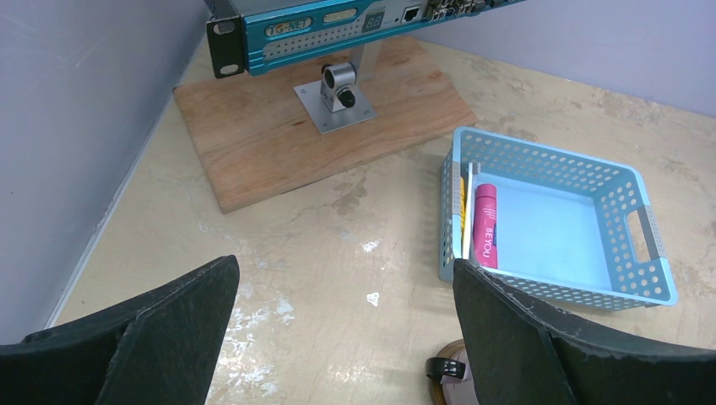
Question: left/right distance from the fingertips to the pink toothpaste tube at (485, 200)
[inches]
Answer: About 7.3 inches to the right.

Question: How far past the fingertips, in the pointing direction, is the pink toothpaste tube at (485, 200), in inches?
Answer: Looks like 10.8 inches.

